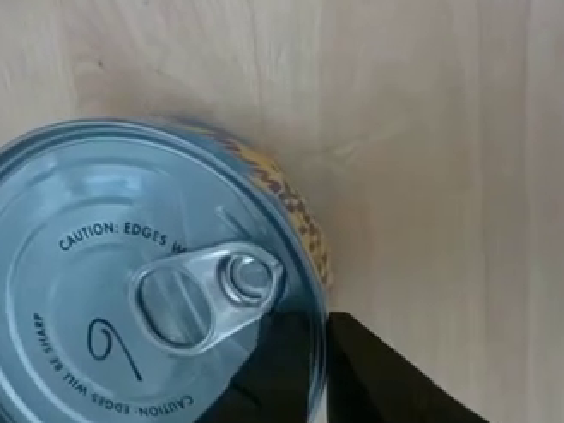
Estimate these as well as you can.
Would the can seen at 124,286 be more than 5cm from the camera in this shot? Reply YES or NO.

YES

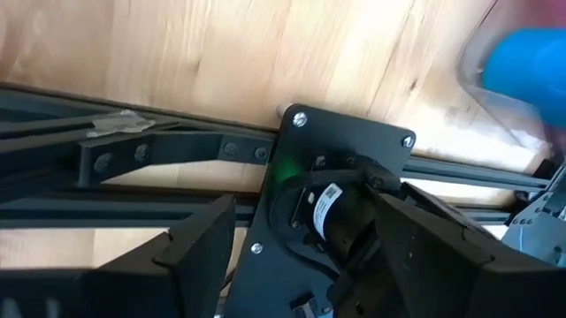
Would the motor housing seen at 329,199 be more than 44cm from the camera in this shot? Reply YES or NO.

NO

